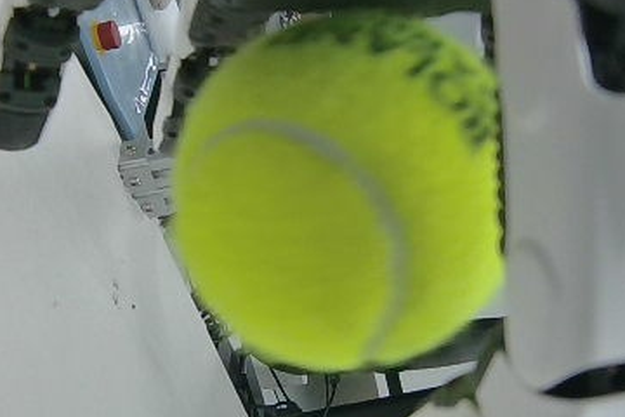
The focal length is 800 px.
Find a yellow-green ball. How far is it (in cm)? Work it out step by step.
Position in the image: (337, 230)
Endpoints: (330, 20), (341, 369)
Apparent span = √((341 − 330)² + (369 − 20)²) = 349 px
Actual span ≈ 5.2 cm
Distance = focal length × actual span ÷ apparent span = 800 × 5.2 ÷ 349 = 11.9 cm
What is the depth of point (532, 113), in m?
0.08
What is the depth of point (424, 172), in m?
0.11
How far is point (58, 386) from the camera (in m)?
0.49
